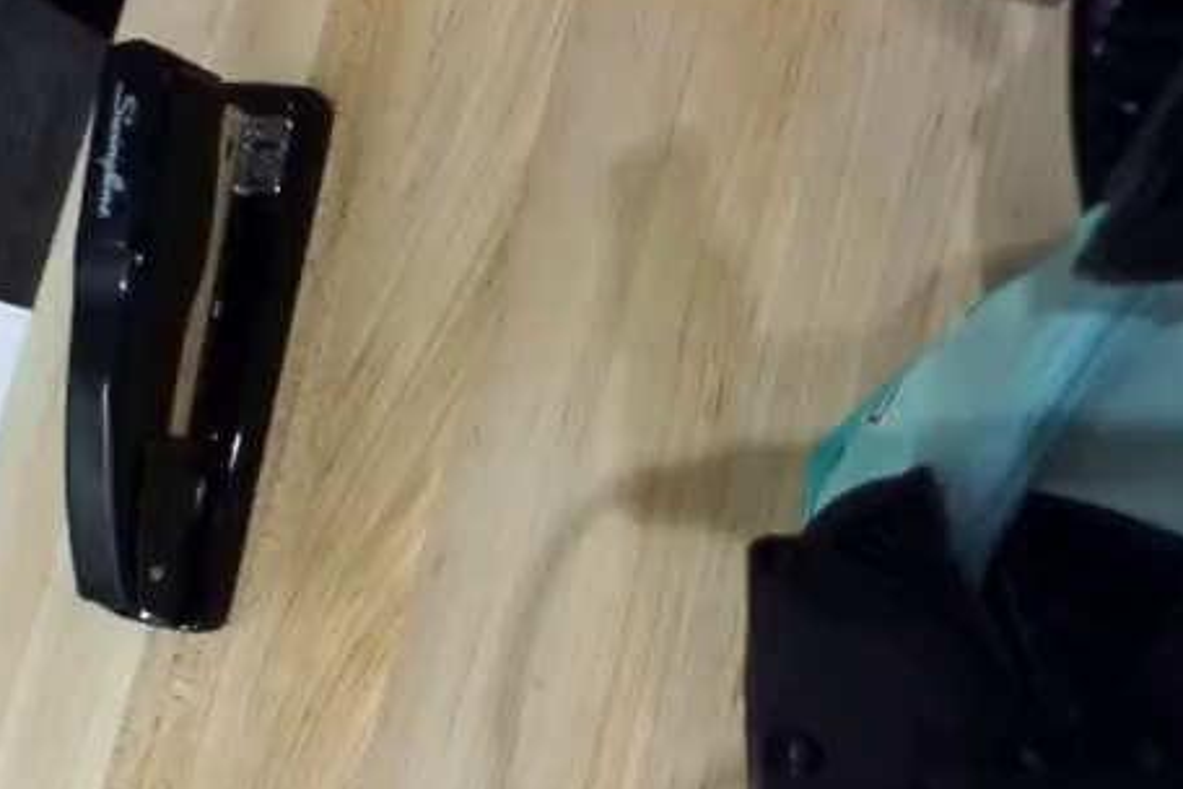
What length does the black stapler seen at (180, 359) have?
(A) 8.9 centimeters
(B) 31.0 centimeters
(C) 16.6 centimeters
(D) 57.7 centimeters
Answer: C
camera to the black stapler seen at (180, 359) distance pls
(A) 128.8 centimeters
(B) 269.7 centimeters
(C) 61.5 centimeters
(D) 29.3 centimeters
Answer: D
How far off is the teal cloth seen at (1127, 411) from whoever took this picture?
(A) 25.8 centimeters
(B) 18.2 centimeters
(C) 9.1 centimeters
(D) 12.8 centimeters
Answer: B
